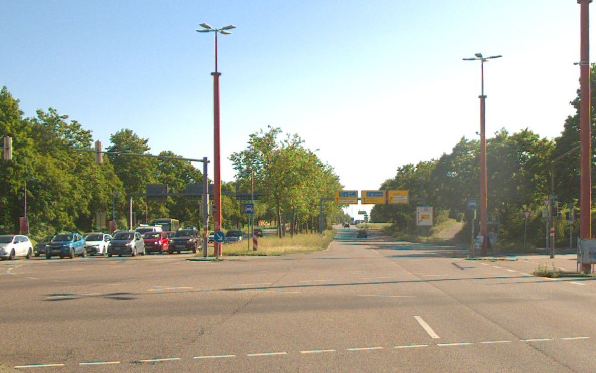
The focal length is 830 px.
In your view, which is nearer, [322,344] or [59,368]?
[59,368]

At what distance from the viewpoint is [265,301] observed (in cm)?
1824

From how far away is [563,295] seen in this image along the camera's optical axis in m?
19.6

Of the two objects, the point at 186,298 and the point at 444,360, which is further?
the point at 186,298

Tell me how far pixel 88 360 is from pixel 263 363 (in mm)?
2182

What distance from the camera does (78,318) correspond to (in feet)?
49.0

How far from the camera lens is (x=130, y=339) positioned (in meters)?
12.1

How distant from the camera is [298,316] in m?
15.0

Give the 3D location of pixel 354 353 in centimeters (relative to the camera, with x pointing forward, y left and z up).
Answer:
(1059, -73, -206)

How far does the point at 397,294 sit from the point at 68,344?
10.0 metres

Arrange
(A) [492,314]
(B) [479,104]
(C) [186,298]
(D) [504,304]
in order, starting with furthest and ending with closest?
(B) [479,104]
(C) [186,298]
(D) [504,304]
(A) [492,314]

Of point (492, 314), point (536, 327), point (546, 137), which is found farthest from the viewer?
point (546, 137)

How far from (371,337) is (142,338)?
3.36 meters

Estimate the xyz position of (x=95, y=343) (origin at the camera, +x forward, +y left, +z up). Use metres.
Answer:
(11.83, 2.87, -2.12)

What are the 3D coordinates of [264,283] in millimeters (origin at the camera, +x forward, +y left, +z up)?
(24181, 961, -2709)

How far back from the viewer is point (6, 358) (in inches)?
404

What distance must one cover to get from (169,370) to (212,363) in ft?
2.06

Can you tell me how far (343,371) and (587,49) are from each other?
25813 millimetres

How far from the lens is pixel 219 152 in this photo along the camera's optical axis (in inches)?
1904

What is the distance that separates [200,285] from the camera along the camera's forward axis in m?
23.3

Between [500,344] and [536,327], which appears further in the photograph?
[536,327]

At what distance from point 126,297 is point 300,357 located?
9735 millimetres

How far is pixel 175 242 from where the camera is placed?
54847mm
